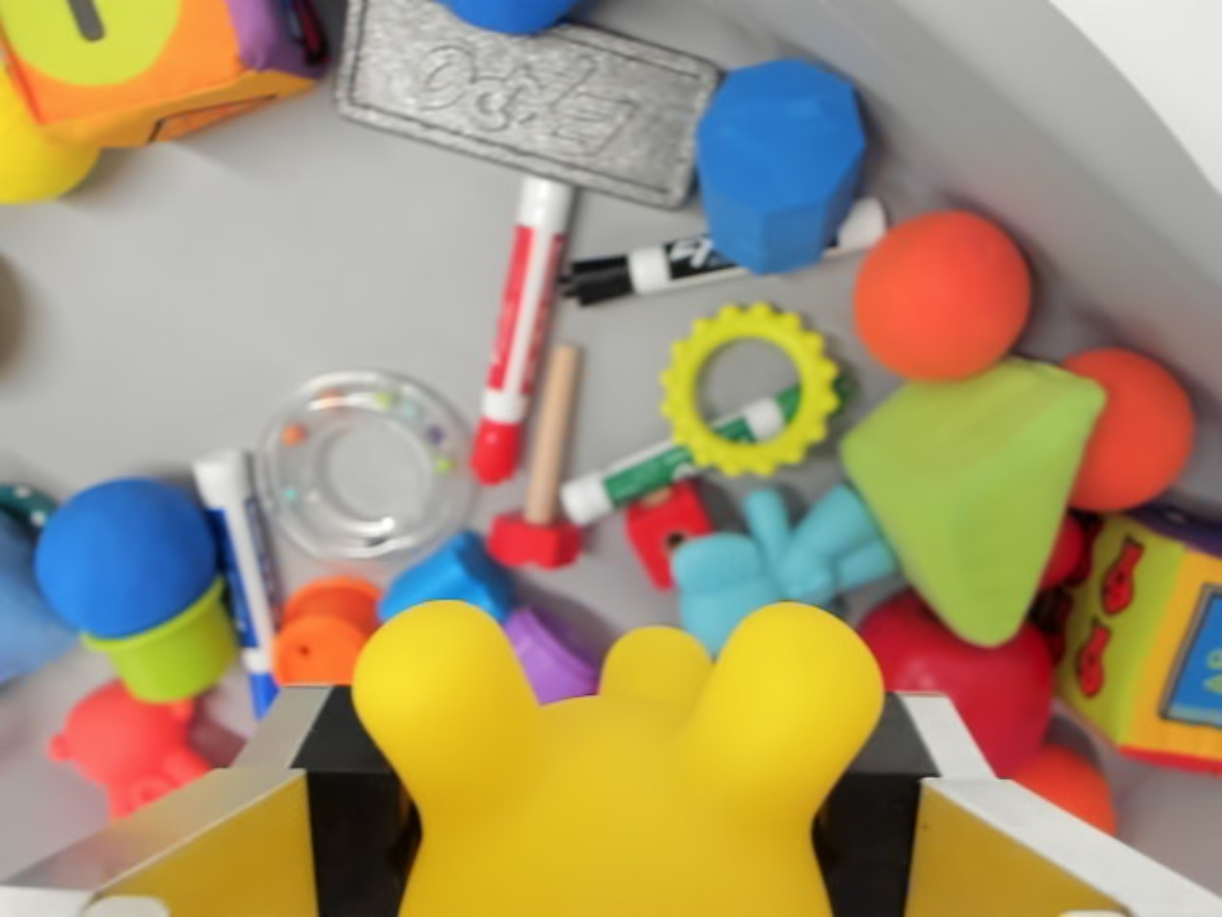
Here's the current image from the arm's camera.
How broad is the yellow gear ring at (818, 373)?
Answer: 0.06 m
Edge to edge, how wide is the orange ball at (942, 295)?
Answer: 0.06 m
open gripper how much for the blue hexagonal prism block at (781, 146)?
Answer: 0.05 m
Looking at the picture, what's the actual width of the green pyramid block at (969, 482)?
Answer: 0.08 m
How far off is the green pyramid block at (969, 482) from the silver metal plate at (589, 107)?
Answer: 0.18 m
